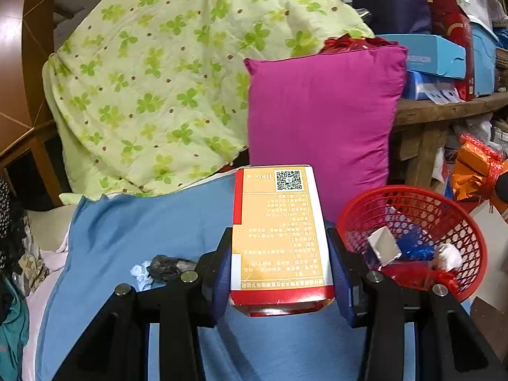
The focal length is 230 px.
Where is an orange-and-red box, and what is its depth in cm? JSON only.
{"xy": [279, 232], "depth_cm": 10.8}
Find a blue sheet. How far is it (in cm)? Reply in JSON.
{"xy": [138, 228], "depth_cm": 58.1}
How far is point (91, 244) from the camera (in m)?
0.509
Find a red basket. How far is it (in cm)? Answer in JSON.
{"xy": [461, 217], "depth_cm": 28.3}
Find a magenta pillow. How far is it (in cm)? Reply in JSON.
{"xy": [324, 120], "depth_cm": 39.0}
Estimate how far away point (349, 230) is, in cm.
33.7
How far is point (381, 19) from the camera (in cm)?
53.8
